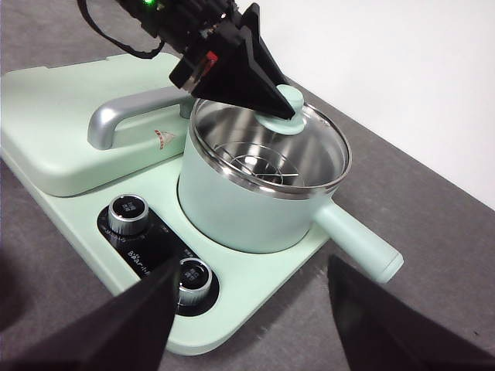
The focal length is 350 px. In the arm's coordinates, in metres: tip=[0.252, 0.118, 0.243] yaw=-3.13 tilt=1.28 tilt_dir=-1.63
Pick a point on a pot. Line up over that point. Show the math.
Pot: pixel (247, 209)
Where the gripper would land: below the picture
Error right in the picture ~ 0.020 m
Error up in the picture ~ 0.140 m
Picture right, in the arm's axes = (cos(yaw), sin(yaw)) = (cos(-3.13), sin(-3.13)) = (-1.000, -0.012)
Picture up, in the arm's axes = (-sin(yaw), cos(yaw)) = (0.012, -1.000)
Move = error right * picture right + error up * picture up = 0.020 * (-1.000, -0.012) + 0.140 * (0.012, -1.000) = (-0.018, -0.140) m
Goal = tip + move = (0.252, 0.118) + (-0.018, -0.140) = (0.234, -0.022) m
Length of the move = sqrt((-0.018)**2 + (-0.140)**2) = 0.141 m
Lined up before moving (within 0.02 m)? 0.141 >= 0.02, so no
